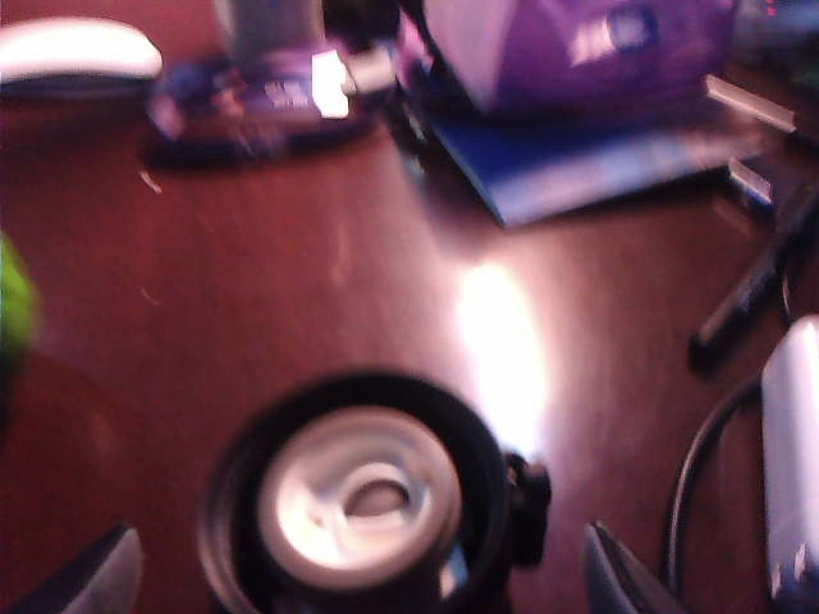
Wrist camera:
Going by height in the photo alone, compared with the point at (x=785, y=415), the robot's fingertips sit lower.
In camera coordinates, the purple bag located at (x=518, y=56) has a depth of 26.4 centimetres.
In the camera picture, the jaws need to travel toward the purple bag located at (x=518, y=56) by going up.
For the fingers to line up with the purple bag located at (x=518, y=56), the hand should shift 5.0 centimetres to the right.
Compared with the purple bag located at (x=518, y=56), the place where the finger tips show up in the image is lower.
